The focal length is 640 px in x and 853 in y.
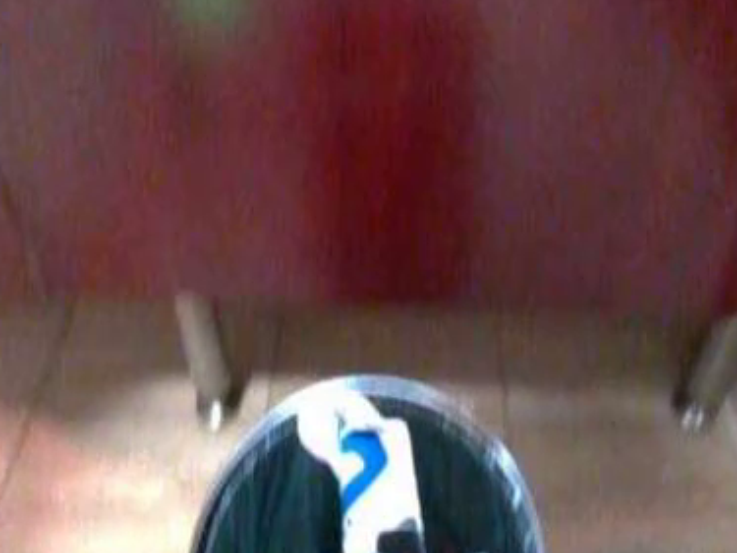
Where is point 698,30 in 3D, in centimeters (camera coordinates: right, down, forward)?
(24.9, -13.8, 48.5)

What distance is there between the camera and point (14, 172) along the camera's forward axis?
1.930 ft

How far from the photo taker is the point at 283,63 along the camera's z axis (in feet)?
1.703

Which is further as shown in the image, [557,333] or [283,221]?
[557,333]

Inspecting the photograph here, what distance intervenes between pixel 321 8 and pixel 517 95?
16.5 centimetres

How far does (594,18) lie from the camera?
0.484 metres

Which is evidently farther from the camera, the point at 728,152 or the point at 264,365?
the point at 264,365

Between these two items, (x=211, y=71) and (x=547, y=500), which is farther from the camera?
(x=547, y=500)

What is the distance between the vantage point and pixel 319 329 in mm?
902

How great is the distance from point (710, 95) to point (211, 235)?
1.464 feet

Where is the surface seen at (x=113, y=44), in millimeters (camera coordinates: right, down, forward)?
(-199, -135, 515)

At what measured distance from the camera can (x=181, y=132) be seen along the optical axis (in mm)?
559

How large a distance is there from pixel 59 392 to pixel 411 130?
1.915ft

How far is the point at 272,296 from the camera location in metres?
0.668

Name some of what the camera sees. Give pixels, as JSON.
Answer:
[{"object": "trash bin", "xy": [226, 526]}]

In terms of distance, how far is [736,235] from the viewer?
0.591m

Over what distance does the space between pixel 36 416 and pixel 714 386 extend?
0.859 meters

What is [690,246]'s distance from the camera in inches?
23.73
